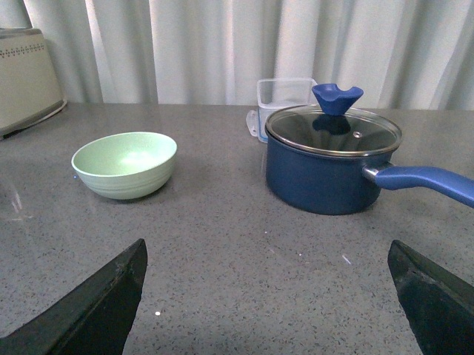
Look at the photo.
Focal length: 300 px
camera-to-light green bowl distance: 458 mm
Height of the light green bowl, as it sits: 58 mm
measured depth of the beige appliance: 643 mm
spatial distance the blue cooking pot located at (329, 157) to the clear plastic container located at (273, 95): 472 mm
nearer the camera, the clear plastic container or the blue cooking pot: the blue cooking pot
